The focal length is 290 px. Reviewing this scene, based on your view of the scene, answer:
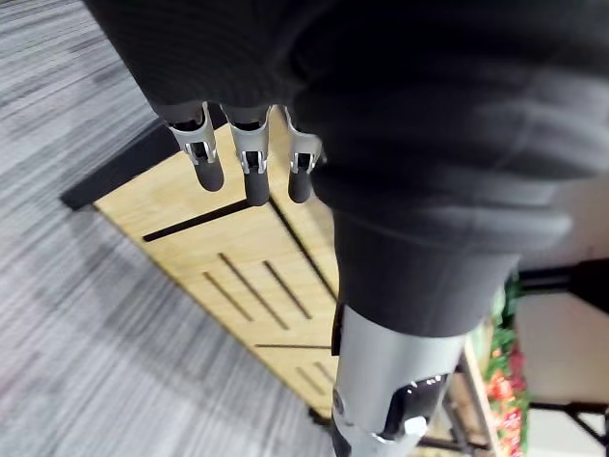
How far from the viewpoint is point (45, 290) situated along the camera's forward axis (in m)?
0.580

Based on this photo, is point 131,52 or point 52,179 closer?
point 131,52

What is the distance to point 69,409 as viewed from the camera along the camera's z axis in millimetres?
565

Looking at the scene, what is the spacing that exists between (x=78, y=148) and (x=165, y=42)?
2.658 feet

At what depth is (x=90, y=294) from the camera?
0.646 meters

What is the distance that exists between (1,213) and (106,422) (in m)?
0.465

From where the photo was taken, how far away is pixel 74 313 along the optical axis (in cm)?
61.3

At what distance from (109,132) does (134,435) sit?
720 millimetres

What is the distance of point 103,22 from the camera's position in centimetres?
6.2

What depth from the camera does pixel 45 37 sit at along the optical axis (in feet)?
2.238

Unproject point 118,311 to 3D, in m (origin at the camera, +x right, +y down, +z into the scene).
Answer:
(-0.432, 0.194, 0.684)

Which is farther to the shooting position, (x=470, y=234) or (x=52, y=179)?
(x=52, y=179)

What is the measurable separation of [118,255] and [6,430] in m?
0.362

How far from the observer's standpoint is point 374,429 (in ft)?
0.278

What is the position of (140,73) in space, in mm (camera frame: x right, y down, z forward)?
(-42, -40, 78)

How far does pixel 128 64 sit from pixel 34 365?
27.64 inches

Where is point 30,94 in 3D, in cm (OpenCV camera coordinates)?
(-58.0, -28.4, 63.5)

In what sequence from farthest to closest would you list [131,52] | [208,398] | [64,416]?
[208,398] → [64,416] → [131,52]

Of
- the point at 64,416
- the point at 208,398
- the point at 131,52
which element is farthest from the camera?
the point at 208,398

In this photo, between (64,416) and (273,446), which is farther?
(273,446)

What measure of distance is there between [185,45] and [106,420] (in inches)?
31.89

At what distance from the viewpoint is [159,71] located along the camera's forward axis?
73 mm

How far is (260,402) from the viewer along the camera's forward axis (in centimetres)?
97.3
